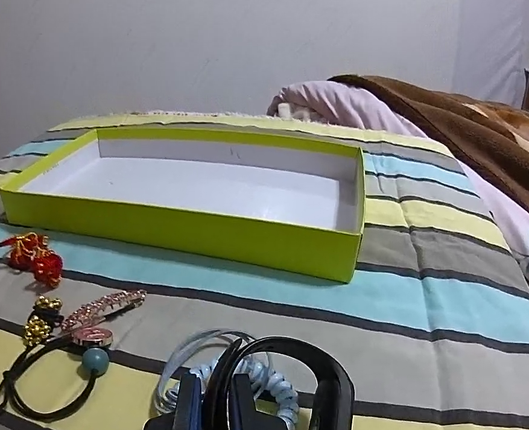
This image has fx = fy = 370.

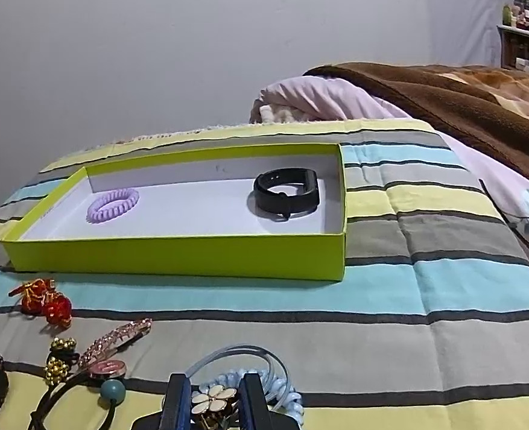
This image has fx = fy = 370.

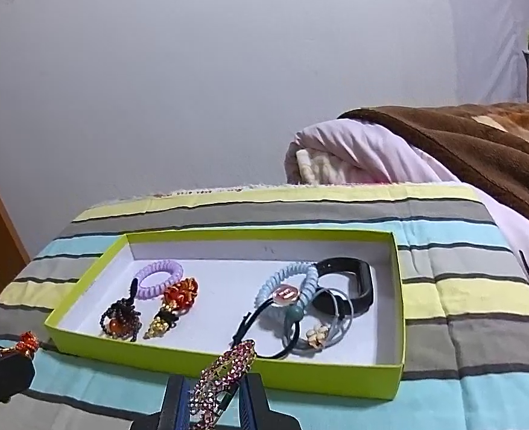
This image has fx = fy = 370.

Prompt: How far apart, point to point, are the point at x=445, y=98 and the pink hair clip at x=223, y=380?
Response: approximately 1.914 m

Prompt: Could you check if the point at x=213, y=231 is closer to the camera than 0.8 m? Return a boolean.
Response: true

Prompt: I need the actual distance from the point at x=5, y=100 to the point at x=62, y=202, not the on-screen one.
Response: approximately 0.481 m

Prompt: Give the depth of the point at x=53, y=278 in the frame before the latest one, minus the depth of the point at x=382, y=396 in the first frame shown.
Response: 0.112 m

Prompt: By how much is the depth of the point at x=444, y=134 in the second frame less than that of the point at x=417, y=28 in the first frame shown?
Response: 0.948 m

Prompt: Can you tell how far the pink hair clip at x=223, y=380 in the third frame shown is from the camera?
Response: approximately 0.125 m

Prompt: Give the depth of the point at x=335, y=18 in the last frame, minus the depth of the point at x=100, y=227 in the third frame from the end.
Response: 1.112 m

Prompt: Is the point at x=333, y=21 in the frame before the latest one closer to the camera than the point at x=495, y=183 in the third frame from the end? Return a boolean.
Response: false

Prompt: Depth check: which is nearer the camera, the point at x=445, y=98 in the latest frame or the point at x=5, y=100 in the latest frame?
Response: the point at x=5, y=100 in the latest frame

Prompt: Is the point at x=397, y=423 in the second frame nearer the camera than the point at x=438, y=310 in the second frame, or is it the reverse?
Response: the point at x=397, y=423 in the second frame

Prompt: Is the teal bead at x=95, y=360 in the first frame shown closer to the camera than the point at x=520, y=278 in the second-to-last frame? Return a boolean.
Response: true

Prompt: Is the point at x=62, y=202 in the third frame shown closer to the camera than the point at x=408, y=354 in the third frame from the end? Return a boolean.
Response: false

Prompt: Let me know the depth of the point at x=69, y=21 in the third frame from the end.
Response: approximately 1.077 m

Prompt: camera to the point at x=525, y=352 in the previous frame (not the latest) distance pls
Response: approximately 0.159 m

